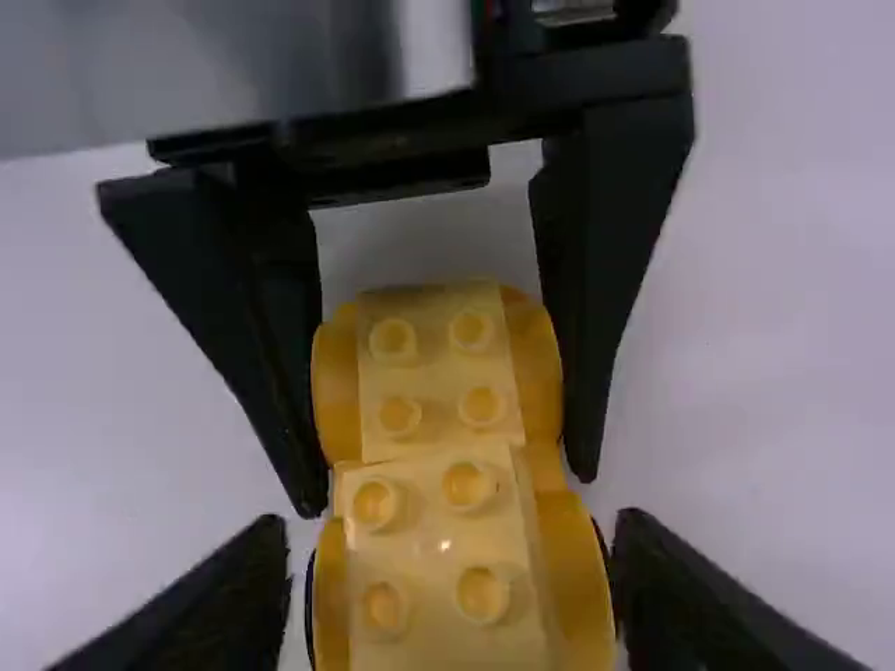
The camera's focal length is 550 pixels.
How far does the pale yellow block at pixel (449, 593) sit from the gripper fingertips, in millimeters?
8 millimeters
